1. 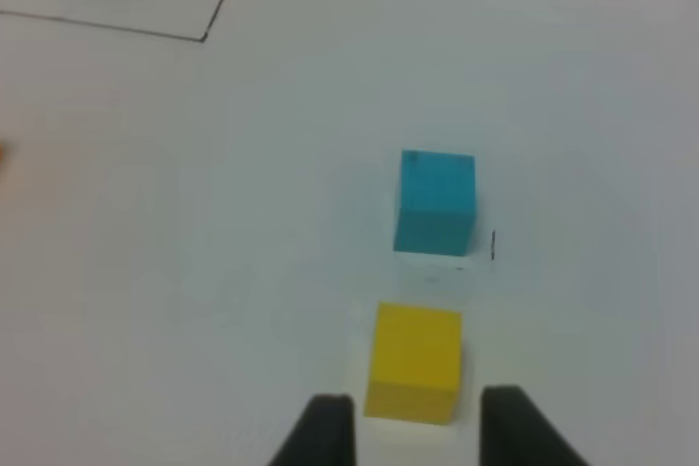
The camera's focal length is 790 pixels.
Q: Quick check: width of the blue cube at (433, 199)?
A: 0.041 m
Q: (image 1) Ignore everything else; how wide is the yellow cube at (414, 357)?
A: 0.040 m
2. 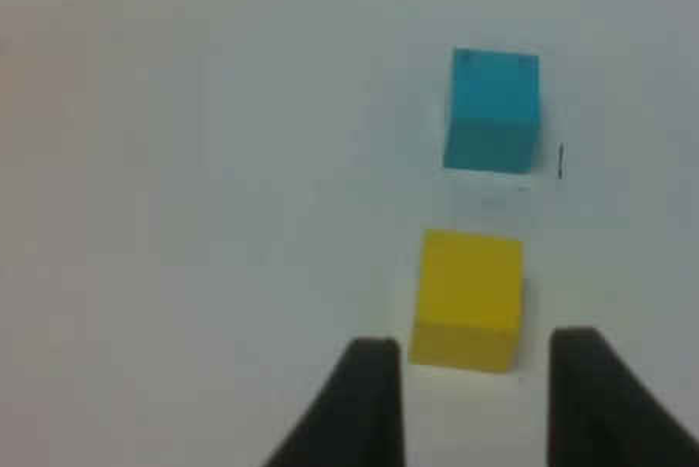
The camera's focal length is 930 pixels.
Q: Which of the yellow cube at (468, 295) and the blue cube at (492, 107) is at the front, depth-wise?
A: the yellow cube
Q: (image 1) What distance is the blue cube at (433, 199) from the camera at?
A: 0.411 m
